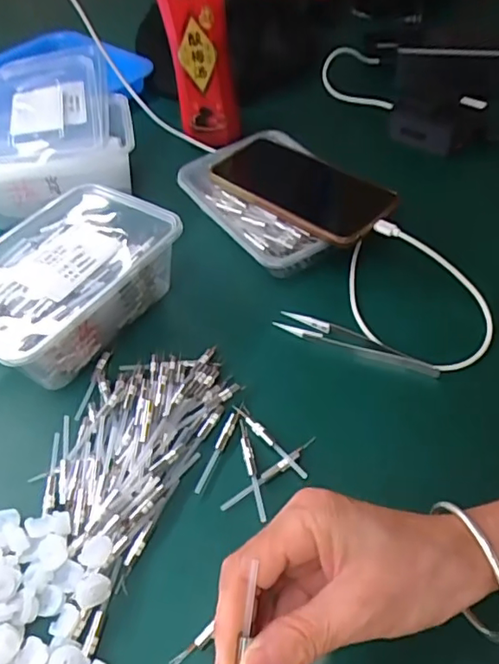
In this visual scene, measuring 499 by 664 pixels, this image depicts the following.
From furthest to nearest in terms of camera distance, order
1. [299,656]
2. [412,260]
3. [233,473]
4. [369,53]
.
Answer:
[369,53], [412,260], [233,473], [299,656]

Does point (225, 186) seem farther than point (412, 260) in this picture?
Yes

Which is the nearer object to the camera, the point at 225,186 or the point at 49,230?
the point at 49,230

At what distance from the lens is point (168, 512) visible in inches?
13.78

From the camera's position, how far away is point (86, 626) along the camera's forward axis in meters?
0.308

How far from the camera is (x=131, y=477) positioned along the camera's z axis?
358 millimetres

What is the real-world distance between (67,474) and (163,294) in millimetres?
177

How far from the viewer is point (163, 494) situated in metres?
0.353

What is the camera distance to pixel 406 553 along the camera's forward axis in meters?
0.232

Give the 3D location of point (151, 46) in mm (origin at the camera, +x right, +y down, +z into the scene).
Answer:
(-135, -397, 808)

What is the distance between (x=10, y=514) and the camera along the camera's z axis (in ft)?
1.163

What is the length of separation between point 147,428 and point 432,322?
24.2 centimetres

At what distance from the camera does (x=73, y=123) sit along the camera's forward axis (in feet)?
1.875

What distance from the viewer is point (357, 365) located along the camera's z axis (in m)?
0.416

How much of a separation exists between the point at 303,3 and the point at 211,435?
65.6cm

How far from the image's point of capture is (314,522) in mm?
243

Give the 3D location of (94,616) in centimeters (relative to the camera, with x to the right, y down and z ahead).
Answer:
(-8.5, 15.6, 31.0)

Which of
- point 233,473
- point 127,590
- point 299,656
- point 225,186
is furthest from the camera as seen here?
point 225,186

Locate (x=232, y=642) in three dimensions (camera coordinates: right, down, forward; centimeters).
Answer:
(-0.7, 12.9, 23.3)

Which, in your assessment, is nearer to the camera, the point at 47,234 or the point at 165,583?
the point at 165,583

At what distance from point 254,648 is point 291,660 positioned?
0.016 meters

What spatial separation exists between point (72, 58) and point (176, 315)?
1.111 feet

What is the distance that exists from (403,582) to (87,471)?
0.217 metres
